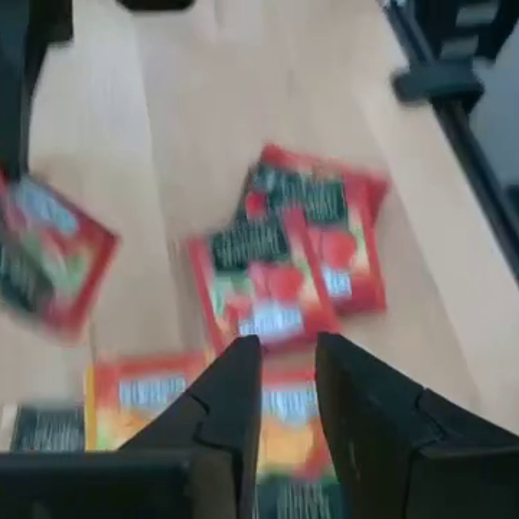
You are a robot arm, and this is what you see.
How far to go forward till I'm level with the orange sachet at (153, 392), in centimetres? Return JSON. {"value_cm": 9.6}
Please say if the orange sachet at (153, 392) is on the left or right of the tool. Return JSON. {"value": "left"}
